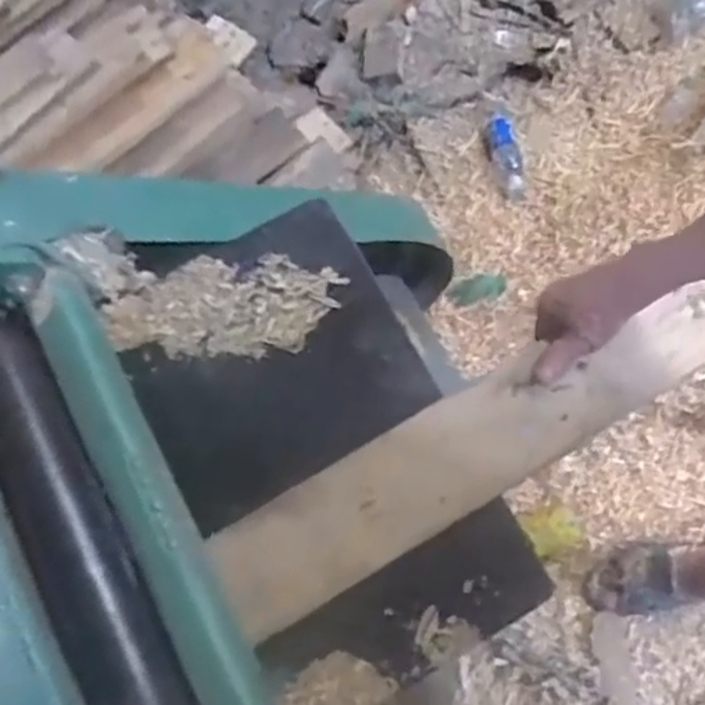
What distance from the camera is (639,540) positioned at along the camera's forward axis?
1204 mm

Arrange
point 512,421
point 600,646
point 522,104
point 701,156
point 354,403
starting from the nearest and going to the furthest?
1. point 512,421
2. point 354,403
3. point 600,646
4. point 701,156
5. point 522,104

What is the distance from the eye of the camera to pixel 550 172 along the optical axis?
1418 mm

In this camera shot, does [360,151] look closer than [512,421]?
No

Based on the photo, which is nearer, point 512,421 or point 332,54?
point 512,421

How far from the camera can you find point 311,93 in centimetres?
159.8

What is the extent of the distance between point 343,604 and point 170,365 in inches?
10.84

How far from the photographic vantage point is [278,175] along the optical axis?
140.3cm

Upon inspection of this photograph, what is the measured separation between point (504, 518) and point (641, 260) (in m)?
0.259

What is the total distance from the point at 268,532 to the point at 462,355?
0.735 meters

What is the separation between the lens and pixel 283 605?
66.8 cm

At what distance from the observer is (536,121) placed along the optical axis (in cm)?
147.4

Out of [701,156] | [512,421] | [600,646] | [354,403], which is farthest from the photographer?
[701,156]

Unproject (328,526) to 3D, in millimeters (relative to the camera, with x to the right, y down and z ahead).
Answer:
(-16, 148, 676)

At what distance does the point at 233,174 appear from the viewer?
1373 millimetres

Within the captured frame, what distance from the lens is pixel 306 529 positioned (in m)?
0.675

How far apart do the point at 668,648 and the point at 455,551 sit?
0.702m

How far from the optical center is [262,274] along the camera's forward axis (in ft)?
2.572

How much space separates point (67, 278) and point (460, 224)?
2.824 ft

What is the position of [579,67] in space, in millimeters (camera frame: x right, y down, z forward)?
(450, -566, 1472)

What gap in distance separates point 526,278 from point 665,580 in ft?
1.835

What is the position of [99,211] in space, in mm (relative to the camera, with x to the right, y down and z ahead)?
(-255, -148, 863)

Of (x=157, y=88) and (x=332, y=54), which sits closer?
(x=157, y=88)
